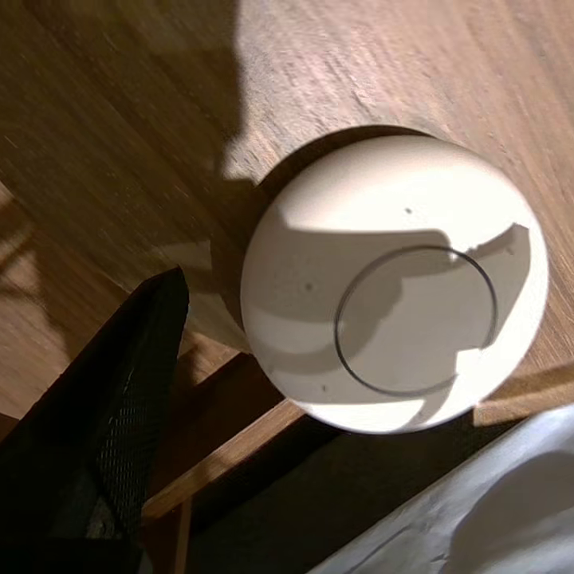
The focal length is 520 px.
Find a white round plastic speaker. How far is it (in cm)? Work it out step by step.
Location: (394, 284)
Edges: (302, 407), (486, 161)
Size in pixels = sqrt((486 - 302)^2 + (407 - 161)^2) = 307 px
Actual size: about 10.4 cm
Distance from the camera = focal length * actual size / size in pixels = 520 * 10.4 / 307 = 17.6 cm
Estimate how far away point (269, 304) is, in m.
0.172
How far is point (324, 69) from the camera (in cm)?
17.3
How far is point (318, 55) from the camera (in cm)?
17.1
